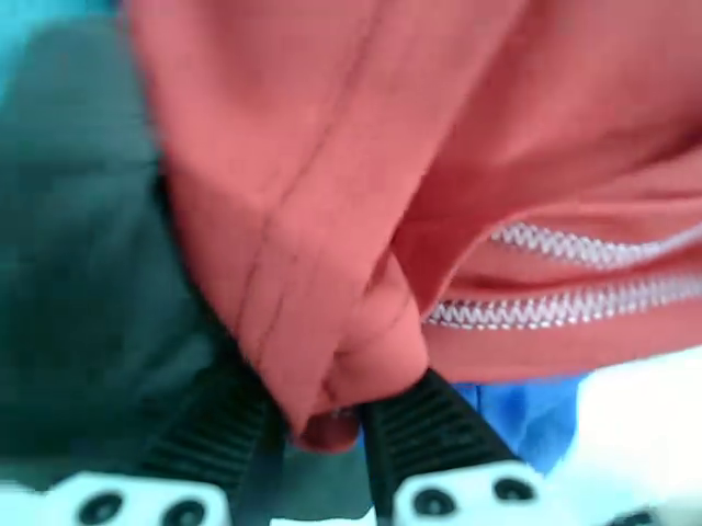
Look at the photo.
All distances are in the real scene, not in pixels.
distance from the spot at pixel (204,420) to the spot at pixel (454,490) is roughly 2 inches
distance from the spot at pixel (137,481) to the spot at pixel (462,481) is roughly 2 inches
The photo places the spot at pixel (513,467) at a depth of 3 inches.
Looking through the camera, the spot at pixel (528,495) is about 3 inches away.
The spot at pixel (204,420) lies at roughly 4 inches from the camera.
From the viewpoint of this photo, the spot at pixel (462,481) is 3 inches away.
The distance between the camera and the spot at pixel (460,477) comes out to 3 inches.
